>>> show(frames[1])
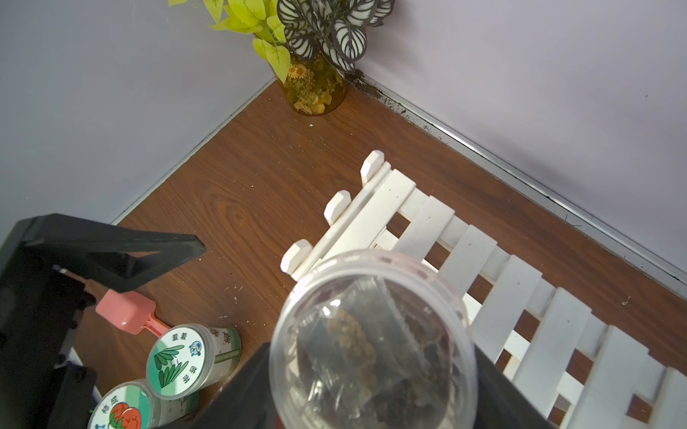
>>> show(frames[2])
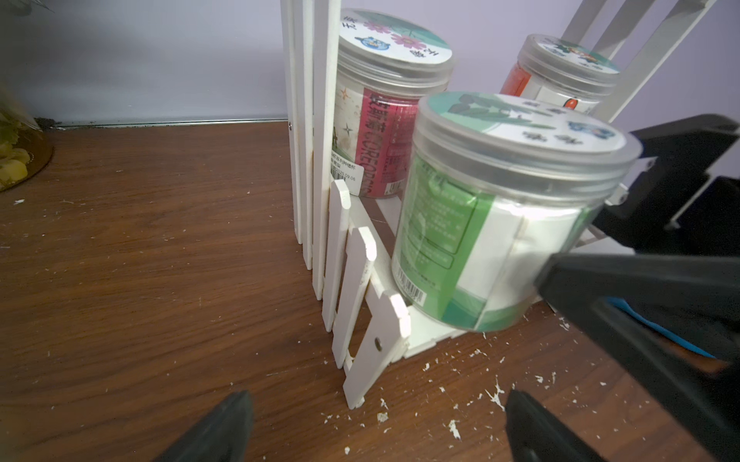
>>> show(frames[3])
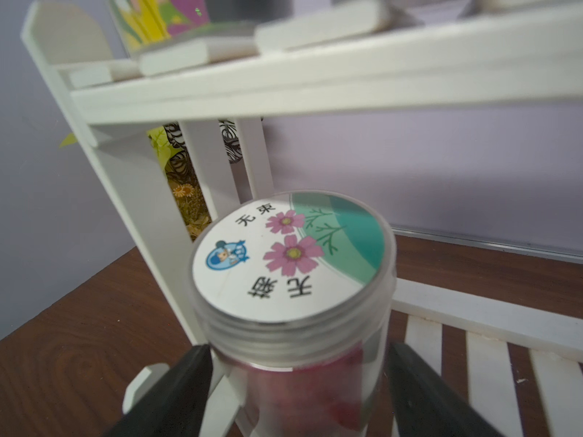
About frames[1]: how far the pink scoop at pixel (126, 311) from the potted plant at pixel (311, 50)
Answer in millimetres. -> It comes to 490 millimetres.
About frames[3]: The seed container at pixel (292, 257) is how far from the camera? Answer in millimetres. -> Around 93 millimetres.
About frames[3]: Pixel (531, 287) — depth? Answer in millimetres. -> Roughly 320 millimetres from the viewpoint.
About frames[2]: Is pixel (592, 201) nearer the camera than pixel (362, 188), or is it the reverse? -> Pixel (592, 201), by the look of it.
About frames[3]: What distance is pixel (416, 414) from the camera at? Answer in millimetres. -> That's 74 millimetres.
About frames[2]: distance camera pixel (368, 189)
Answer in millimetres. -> Roughly 194 millimetres.
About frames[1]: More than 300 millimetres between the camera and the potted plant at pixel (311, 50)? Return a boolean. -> True
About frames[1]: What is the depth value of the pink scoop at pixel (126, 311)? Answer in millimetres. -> About 435 millimetres.
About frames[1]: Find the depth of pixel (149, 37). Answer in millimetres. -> The depth is 448 millimetres.
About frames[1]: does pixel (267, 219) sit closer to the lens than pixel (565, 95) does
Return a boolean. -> False
